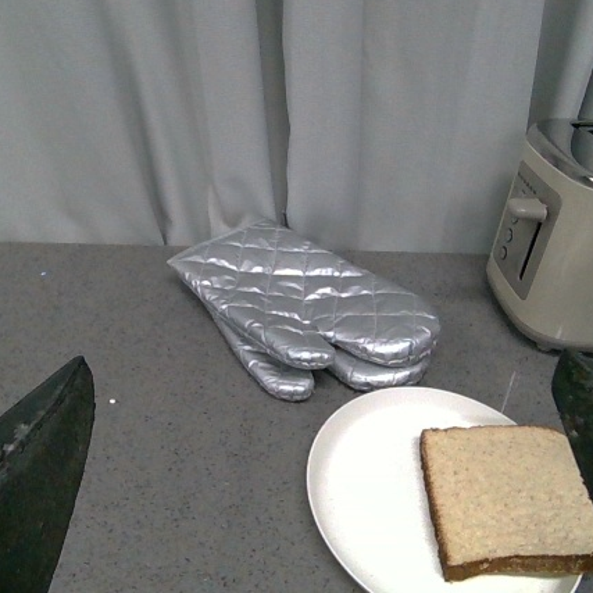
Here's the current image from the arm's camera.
Which is nearest the camera out of the silver oven mitt at (284, 300) and the bread at (511, 510)?
the bread
What does the silver oven mitt at (284, 300) measure lengthwise? Round it.
11 inches
What is the Euclidean distance between the bread at (511, 510) and the silver oven mitt at (284, 300)? Round it.
10 inches
